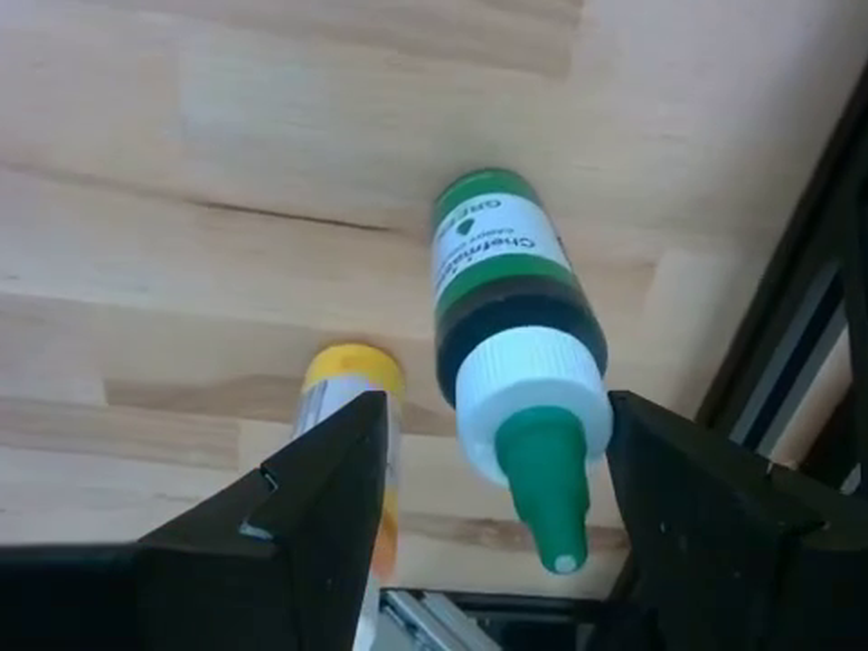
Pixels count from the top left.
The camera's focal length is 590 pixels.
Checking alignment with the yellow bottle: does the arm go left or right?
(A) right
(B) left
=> B
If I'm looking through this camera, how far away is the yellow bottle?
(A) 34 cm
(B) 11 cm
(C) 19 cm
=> C
